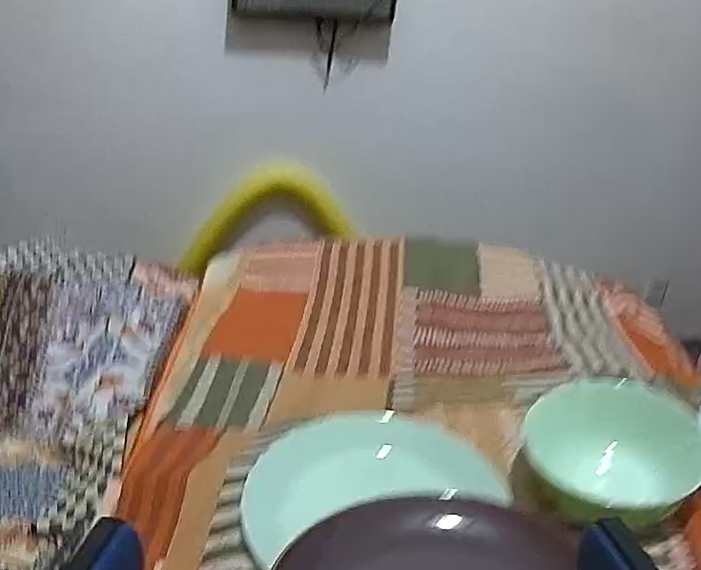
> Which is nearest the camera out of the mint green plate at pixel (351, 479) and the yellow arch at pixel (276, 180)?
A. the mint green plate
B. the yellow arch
A
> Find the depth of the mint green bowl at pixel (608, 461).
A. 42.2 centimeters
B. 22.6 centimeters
A
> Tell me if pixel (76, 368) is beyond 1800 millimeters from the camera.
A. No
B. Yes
A
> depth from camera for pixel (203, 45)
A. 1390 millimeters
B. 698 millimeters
A
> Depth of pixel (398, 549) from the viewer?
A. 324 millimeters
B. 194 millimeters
A
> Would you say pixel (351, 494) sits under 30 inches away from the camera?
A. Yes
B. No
A
